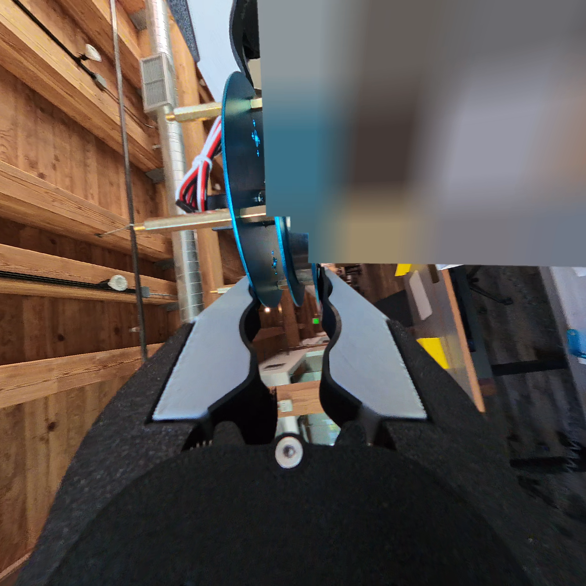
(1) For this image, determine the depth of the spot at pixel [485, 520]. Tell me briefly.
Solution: 0.04 m or so.
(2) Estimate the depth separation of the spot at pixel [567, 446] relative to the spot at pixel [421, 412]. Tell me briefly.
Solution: It's 1.61 m farther away.
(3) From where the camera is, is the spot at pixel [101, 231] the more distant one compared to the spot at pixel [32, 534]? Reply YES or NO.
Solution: YES
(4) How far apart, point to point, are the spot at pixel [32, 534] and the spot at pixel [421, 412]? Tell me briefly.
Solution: My estimate is 2.65 m.
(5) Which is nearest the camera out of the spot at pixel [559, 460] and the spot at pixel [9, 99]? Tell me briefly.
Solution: The spot at pixel [559, 460], by the look of it.
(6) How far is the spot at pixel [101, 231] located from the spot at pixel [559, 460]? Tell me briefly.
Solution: Looks like 3.61 m.
